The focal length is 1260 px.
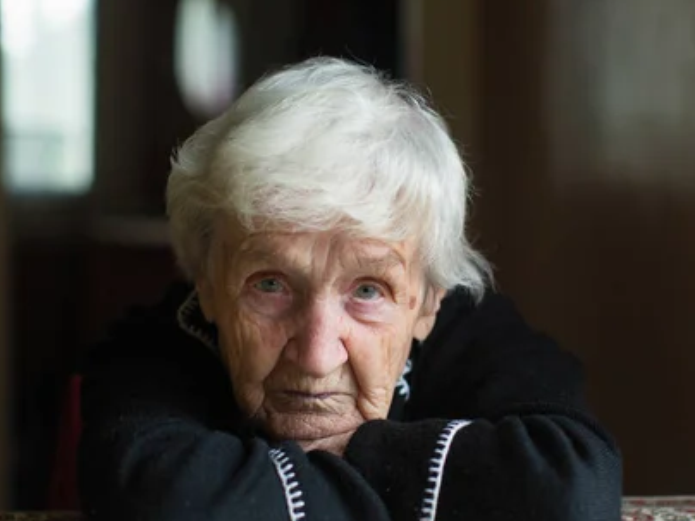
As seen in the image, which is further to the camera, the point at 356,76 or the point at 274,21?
the point at 274,21

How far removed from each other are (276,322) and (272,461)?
144 millimetres

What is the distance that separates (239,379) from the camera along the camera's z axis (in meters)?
1.21

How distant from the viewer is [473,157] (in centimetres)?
300

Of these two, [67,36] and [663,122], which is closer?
[663,122]

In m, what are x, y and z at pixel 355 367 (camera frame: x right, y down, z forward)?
(0.01, 0.10, 1.19)

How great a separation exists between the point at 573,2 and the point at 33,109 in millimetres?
2784

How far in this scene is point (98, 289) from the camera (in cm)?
446

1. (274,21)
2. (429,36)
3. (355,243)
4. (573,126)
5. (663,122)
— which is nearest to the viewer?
(355,243)

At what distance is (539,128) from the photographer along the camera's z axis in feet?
8.70

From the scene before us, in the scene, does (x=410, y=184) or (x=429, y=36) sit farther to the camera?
(x=429, y=36)

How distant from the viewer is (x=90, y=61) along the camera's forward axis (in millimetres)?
4647

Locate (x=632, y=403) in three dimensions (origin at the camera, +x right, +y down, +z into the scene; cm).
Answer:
(50, 25, 220)

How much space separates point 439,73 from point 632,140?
91cm

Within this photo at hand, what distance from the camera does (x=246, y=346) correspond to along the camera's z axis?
1189 mm

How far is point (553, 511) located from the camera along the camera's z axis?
1071 millimetres

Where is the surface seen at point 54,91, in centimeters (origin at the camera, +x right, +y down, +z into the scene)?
(-110, -63, 469)

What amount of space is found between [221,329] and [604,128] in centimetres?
128

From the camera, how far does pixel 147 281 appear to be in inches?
173

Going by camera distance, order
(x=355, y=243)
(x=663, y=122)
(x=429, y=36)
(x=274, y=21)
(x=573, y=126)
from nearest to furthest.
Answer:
1. (x=355, y=243)
2. (x=663, y=122)
3. (x=573, y=126)
4. (x=429, y=36)
5. (x=274, y=21)

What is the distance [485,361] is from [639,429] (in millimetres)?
930

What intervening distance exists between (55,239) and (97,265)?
0.73ft

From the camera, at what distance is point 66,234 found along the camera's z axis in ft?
15.2
